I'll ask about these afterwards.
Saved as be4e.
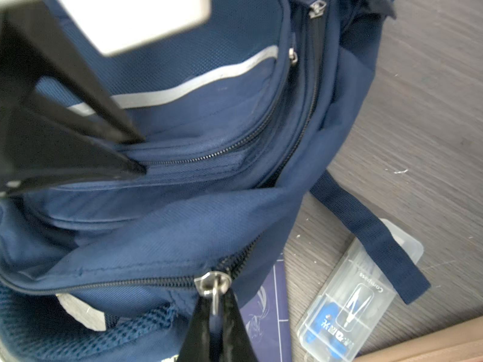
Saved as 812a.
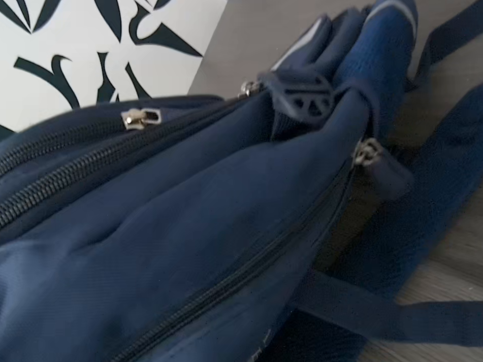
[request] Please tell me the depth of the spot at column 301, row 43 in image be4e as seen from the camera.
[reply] 5.7 inches
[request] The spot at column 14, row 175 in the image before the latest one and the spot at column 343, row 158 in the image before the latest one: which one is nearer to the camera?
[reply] The spot at column 14, row 175 in the image before the latest one
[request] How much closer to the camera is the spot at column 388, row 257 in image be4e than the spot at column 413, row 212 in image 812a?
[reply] 2.2 inches
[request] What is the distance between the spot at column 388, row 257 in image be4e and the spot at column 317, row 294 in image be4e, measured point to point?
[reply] 2.6 inches
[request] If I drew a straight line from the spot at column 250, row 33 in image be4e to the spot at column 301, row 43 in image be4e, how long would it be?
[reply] 1.4 inches
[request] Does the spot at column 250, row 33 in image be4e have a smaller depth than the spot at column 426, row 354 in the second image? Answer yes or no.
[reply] Yes
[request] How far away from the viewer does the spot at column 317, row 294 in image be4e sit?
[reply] 7.7 inches
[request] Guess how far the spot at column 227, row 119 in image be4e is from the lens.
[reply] 5.3 inches
